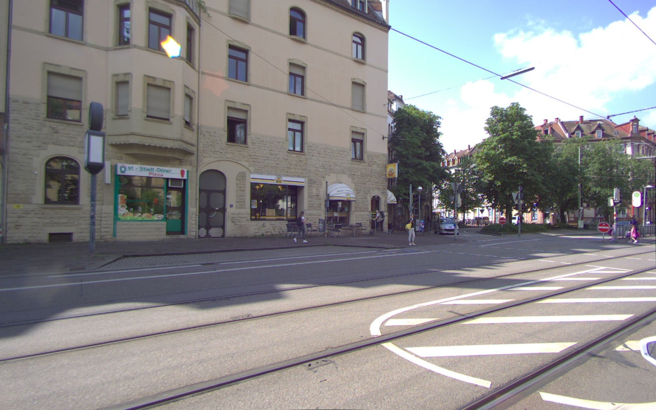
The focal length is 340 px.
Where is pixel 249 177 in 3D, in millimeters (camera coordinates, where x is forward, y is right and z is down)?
(19318, -4629, -1661)

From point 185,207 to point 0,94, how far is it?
8.16 meters

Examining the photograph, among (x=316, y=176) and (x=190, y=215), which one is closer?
(x=190, y=215)

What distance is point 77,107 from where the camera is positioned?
1514cm

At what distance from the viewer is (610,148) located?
52.0 m

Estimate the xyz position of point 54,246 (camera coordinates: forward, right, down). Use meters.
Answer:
(12.81, -10.52, 1.43)

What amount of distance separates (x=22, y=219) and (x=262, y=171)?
10.8 meters

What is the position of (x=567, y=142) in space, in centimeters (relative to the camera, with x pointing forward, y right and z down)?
(4774, 3364, -887)

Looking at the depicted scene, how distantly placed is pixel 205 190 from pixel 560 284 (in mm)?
16186

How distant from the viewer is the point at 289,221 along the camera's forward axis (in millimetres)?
20712

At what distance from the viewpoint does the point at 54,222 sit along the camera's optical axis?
14.3m

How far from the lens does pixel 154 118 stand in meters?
15.6

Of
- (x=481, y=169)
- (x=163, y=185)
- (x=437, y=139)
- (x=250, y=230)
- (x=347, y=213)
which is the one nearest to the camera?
(x=163, y=185)

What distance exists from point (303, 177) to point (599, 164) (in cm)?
4559

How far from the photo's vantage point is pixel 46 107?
14333 mm

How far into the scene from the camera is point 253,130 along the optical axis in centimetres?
1956

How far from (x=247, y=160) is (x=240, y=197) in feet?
6.96

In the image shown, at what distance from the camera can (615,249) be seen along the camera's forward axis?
14.5 m

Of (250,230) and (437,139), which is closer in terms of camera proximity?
(250,230)

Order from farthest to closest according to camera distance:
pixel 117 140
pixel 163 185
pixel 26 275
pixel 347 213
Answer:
pixel 347 213
pixel 163 185
pixel 117 140
pixel 26 275

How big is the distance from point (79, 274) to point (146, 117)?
28.8 ft

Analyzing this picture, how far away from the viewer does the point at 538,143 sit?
39.5 m

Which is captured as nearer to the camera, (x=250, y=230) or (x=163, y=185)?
(x=163, y=185)
